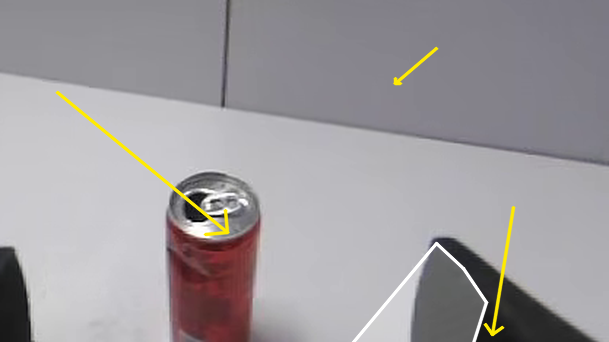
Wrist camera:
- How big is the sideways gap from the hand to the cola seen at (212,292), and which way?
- Left 0.4 centimetres
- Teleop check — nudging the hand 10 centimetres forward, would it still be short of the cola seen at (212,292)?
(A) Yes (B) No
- (A) Yes
